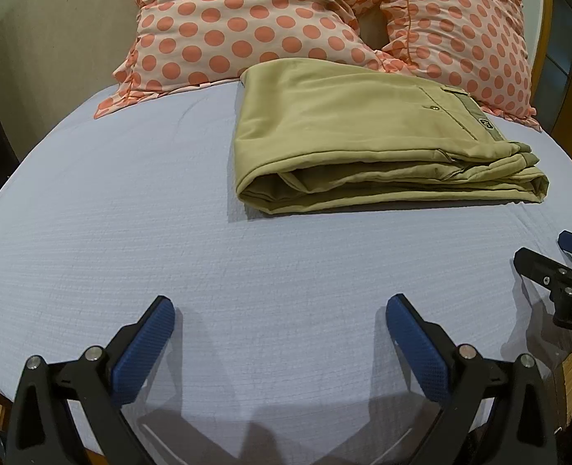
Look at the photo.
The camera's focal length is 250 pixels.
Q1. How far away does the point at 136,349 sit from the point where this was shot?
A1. roughly 70 millimetres

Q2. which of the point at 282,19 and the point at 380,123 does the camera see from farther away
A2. the point at 282,19

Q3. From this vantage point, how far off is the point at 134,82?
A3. roughly 300 millimetres

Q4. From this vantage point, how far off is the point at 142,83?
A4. roughly 295 millimetres

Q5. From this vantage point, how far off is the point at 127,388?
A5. roughly 58 millimetres

